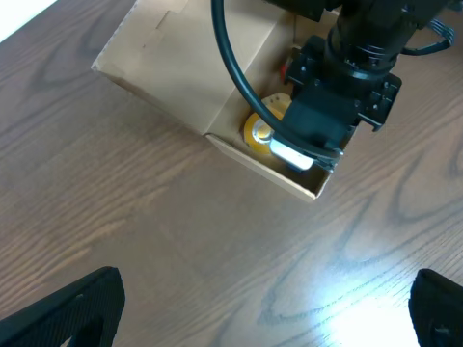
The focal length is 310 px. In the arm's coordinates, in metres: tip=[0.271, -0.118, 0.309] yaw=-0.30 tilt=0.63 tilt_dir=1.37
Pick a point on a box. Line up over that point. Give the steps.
Box: at (159, 57)
Going straight down, the gripper lands at: (278, 241)
Error right in the picture ≈ -0.137 m
Error up in the picture ≈ 0.211 m
Picture right, in the arm's axes = (cos(yaw), sin(yaw)) = (cos(-0.30), sin(-0.30)) = (0.955, -0.296)
Picture up, in the arm's axes = (-sin(yaw), cos(yaw)) = (0.296, 0.955)
Move = error right × picture right + error up × picture up = -0.137 × (0.955, -0.296) + 0.211 × (0.296, 0.955) = (-0.068, 0.242) m
Goal = tip + move = (0.271, -0.118) + (-0.068, 0.242) = (0.203, 0.124) m
Length of the move = √((-0.068)² + 0.242²) = 0.251 m
Lined up before the move (within 0.02 m)? 0.251 ≥ 0.02, so no
